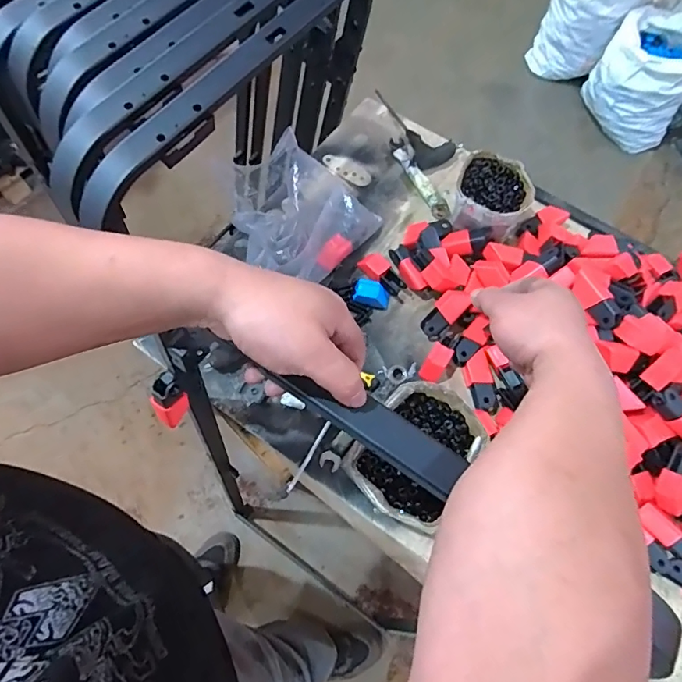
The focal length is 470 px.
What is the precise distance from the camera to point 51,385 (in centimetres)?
143.8

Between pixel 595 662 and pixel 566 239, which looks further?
pixel 566 239

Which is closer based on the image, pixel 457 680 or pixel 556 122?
pixel 457 680

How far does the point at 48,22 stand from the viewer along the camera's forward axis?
1.761ft

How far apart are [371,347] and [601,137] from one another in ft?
6.697

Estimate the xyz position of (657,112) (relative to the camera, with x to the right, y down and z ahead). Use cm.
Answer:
(128.6, -92.8, 191.6)

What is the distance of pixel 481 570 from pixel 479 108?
7.456ft

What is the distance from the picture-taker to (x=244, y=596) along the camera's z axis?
1219 mm

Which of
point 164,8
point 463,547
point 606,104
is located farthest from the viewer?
point 606,104

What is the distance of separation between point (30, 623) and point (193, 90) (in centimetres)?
46.4

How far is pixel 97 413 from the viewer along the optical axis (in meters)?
1.428

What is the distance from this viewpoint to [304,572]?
1296 mm

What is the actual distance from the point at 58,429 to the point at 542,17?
8.586ft

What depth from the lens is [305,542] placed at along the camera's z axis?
1.347m

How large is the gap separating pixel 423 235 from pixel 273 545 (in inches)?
38.98

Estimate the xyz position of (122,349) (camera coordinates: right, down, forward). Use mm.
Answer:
(-687, 28, 1485)

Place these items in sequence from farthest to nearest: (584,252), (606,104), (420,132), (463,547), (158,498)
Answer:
(606,104) > (158,498) > (420,132) > (584,252) > (463,547)

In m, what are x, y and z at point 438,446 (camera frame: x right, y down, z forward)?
(0.069, 0.075, 0.333)

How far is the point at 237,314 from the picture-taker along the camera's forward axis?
0.972 feet

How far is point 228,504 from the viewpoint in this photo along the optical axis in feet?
4.350

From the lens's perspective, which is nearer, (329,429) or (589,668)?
(589,668)

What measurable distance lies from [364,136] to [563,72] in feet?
6.008

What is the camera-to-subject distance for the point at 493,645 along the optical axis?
215 millimetres
